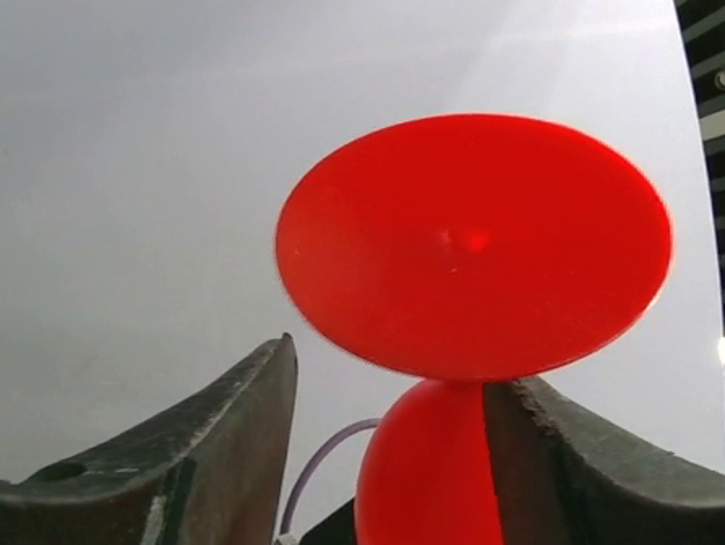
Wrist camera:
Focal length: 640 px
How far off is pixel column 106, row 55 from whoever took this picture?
It's 71.8 cm away.
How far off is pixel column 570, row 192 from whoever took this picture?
The camera is 12.9 cm from pixel column 570, row 192.
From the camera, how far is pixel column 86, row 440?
That's 71.4 cm.
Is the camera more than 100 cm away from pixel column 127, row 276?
no
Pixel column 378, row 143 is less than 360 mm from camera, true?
yes
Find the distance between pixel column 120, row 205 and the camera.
The depth is 71.5 cm.
